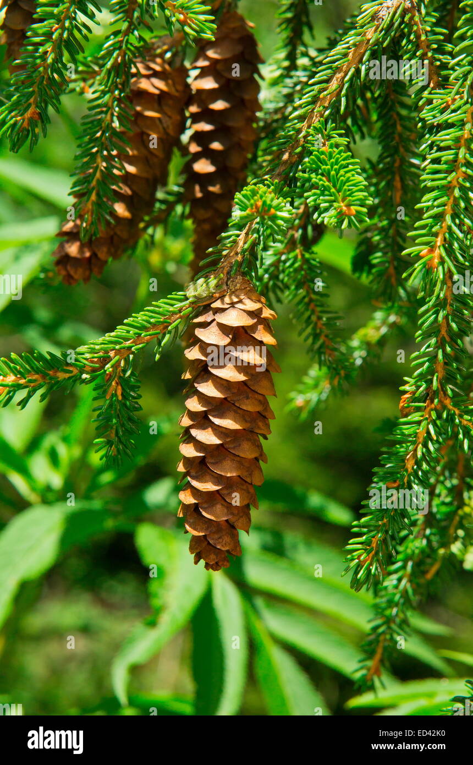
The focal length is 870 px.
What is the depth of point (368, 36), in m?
0.346
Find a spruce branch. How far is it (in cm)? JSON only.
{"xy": [353, 362], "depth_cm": 44.7}
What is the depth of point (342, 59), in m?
0.348
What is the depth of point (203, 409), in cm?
32.3
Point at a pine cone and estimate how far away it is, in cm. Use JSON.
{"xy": [225, 421], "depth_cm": 32.1}
